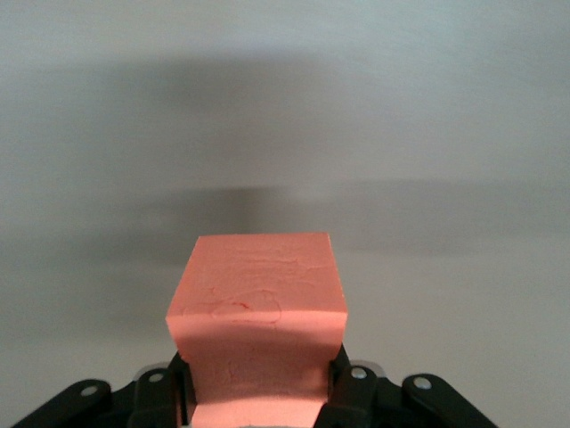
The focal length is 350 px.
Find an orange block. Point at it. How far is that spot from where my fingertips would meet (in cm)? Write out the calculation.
Where the fingertips would meet: pixel (264, 341), depth ≈ 16.4 cm
Orange block: pixel (256, 318), depth ≈ 11.9 cm
Ahead = object depth - fingertip depth = 11.9 - 16.4 = -4.5 cm
Right of the fingertips ≈ 0.0 cm
Down from the fingertips ≈ -2.4 cm
Total distance = √(ahead² + right² + down²) = √((-4.5)² + 0.0² + (-2.4)²) = 5.1 cm
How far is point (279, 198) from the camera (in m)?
0.266
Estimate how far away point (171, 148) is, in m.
0.253
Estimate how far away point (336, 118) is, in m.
0.239
